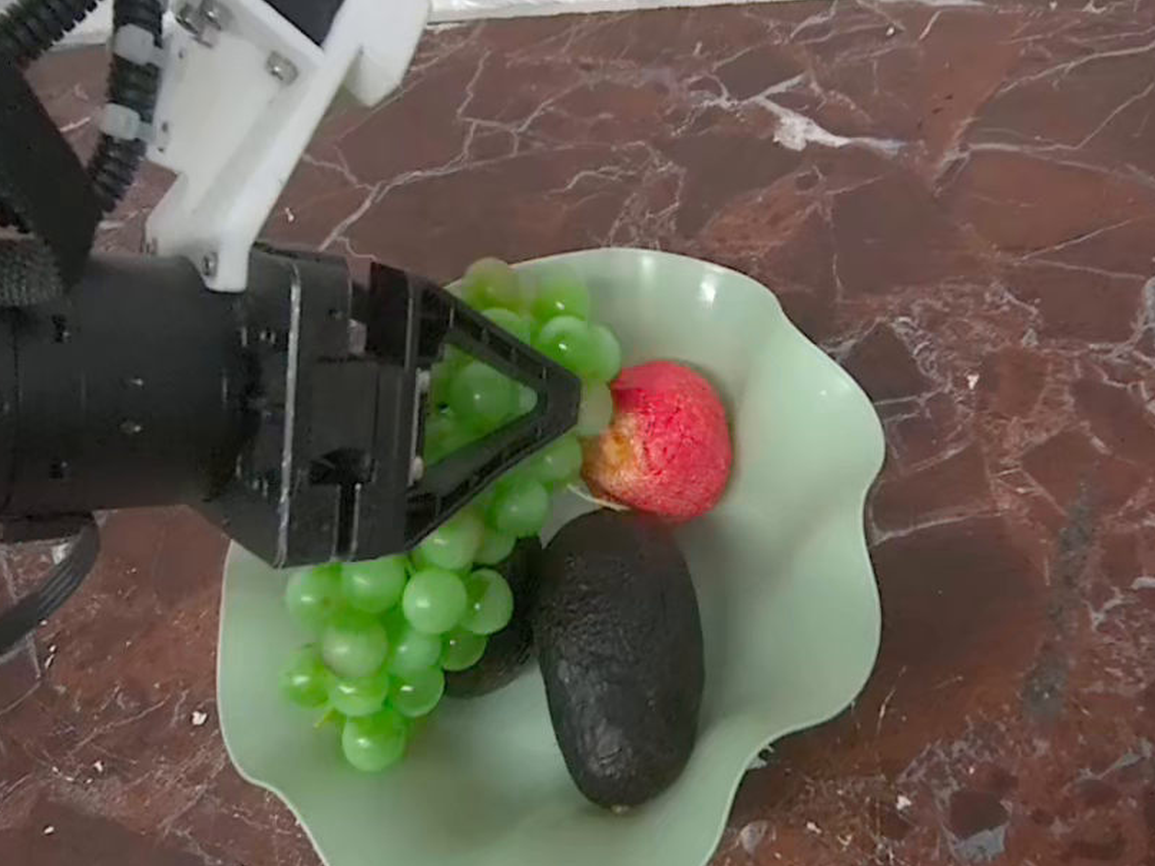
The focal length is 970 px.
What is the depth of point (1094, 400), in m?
0.369
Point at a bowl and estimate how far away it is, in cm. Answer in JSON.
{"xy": [467, 820], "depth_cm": 30.2}
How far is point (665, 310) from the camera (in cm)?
36.9
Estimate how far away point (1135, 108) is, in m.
0.441
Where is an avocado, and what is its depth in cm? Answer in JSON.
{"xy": [621, 611], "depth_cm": 30.5}
